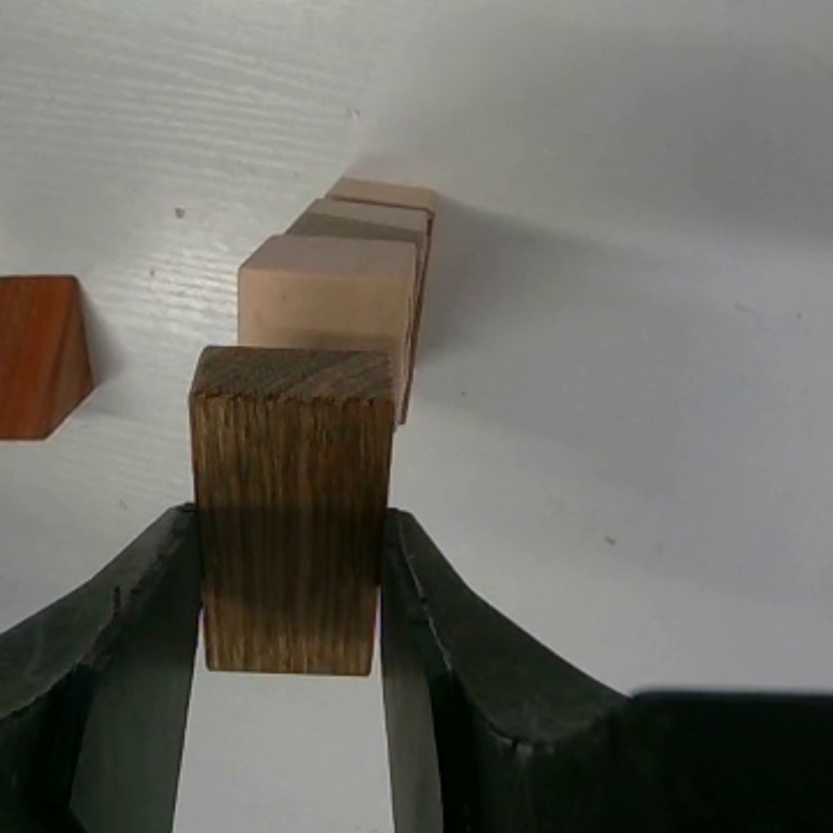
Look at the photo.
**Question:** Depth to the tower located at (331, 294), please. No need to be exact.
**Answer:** Approximately 16cm.

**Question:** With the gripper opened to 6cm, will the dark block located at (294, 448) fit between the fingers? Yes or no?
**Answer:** yes

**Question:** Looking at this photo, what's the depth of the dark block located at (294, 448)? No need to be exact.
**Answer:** It's about 14cm away.

